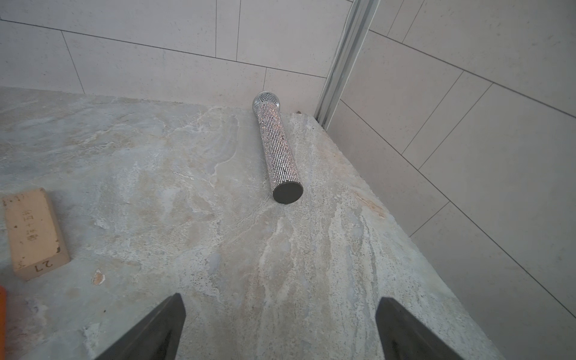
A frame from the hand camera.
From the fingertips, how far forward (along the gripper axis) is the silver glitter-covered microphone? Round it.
0.21 m more.
